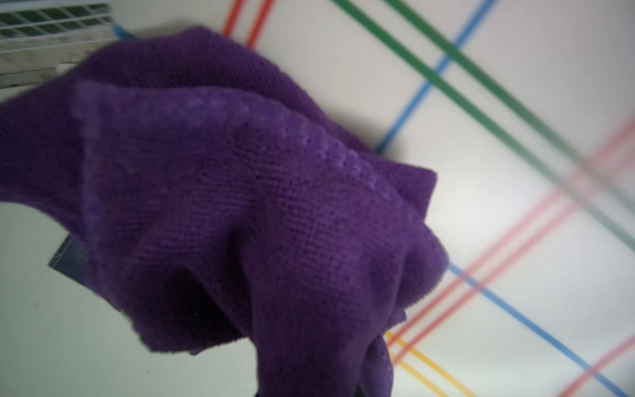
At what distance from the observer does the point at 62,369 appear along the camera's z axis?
1.022ft

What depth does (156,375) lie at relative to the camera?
0.33 meters

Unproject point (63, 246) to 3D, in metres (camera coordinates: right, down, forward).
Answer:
(-0.368, 0.069, 0.327)

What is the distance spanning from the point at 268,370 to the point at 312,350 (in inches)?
0.47

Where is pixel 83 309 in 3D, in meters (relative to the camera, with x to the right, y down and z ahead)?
(-0.334, 0.155, 0.323)

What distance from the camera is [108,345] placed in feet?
1.06

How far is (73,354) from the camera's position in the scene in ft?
1.03

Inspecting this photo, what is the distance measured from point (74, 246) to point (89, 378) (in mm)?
177

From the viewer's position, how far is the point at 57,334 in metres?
0.32

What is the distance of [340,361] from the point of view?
5.9cm

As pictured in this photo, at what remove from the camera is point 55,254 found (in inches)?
12.76

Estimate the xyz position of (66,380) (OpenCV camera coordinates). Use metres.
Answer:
(-0.345, 0.242, 0.311)

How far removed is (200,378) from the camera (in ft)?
1.09

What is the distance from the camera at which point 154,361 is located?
32.7 cm
